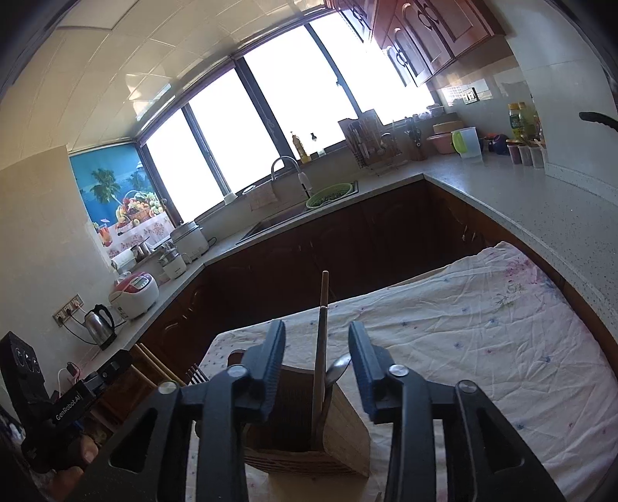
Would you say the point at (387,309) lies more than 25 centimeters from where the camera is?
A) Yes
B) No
A

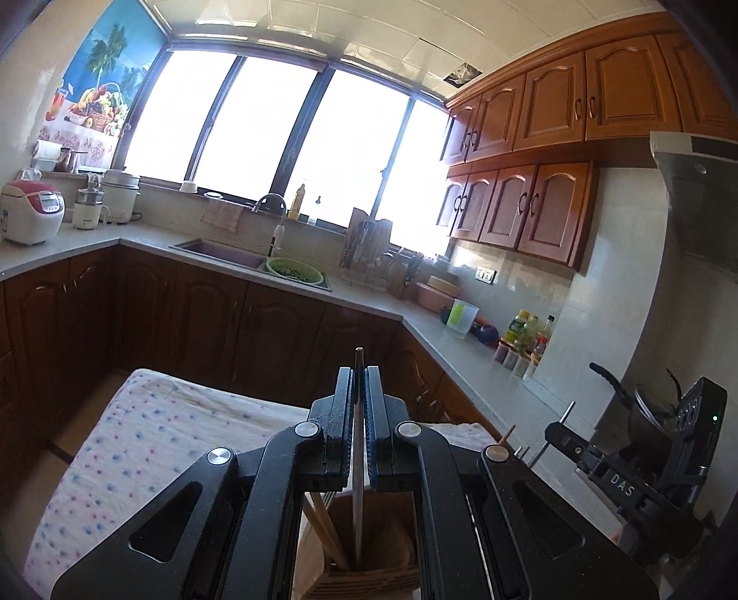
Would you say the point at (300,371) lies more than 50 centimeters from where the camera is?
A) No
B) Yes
B

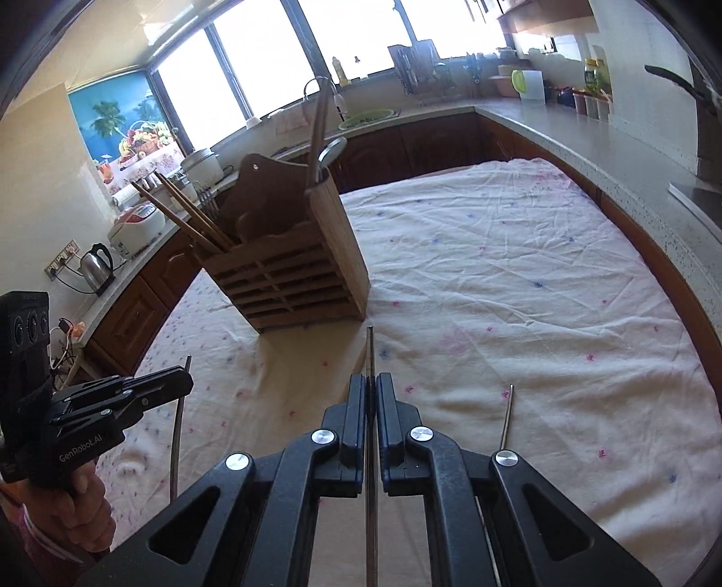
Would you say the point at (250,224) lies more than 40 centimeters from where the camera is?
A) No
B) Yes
A

